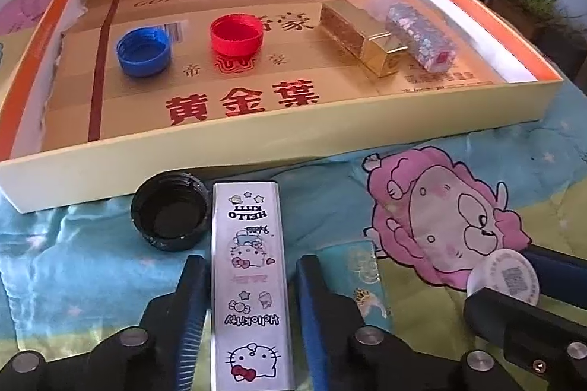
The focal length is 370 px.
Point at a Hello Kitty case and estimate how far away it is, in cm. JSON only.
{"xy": [250, 291], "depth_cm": 11.1}
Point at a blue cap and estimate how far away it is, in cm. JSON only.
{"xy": [144, 50], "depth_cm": 19.2}
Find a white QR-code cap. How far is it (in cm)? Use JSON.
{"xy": [504, 270], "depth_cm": 10.8}
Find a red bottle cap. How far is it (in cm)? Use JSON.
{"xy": [233, 34], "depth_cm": 20.4}
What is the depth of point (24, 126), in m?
0.150
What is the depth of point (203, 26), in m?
0.216
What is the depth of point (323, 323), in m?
0.085
